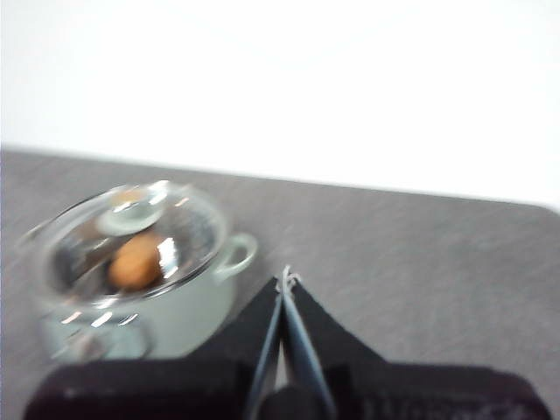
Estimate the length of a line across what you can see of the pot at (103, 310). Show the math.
Actual size ≈ 25.6 cm
Edges: (33, 285), (252, 258)
Apparent size = √((252 − 33)² + (285 − 258)²) = 221 px
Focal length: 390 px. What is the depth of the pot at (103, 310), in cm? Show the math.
Depth = focal length × actual size / apparent size = 390 × 25.6 / 221 = 45.2 cm
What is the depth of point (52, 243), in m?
0.519
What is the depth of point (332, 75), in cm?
77.0
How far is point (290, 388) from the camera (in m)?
0.100
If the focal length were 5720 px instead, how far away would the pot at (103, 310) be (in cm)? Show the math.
Depth = focal length × actual size / apparent size = 5720 × 25.6 / 221 = 662.6 cm
